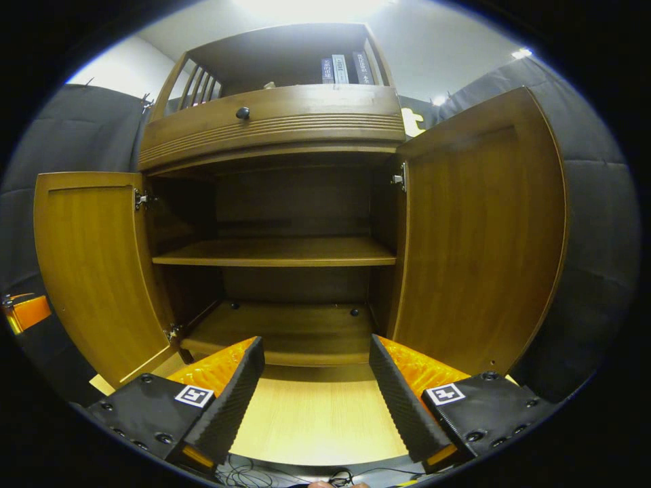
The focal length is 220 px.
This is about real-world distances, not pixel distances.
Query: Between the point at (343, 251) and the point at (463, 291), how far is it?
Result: I get 28.3 cm.
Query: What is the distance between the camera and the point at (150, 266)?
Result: I'd estimate 37.9 cm.
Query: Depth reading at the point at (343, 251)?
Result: It's about 44.8 cm away.
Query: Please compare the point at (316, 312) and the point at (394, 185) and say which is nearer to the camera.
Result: The point at (394, 185) is in front.
